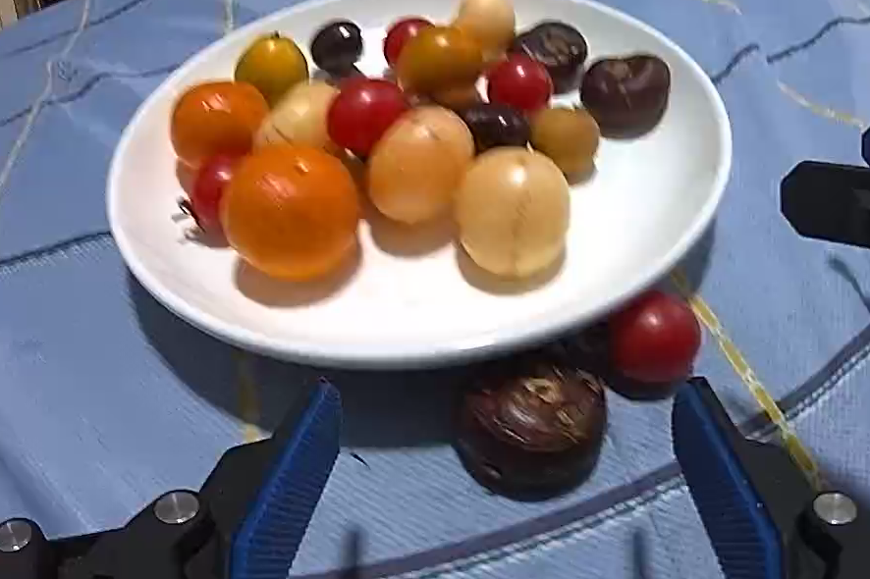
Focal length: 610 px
Question: Let's figure out how wide the dark fruit at (625, 93) is.
(A) 7.0 cm
(B) 1.1 cm
(C) 3.8 cm
(D) 2.1 cm
Answer: (C) 3.8 cm

Question: In this picture, how far from the camera is the red tomato at (652, 333)?
(A) 8.5 cm
(B) 16.9 cm
(C) 4.2 cm
(D) 2.1 cm
Answer: (B) 16.9 cm

Question: Tell me the distance from the camera to the white plate at (407, 305).
(A) 19.6 cm
(B) 42.1 cm
(C) 28.7 cm
Answer: (A) 19.6 cm

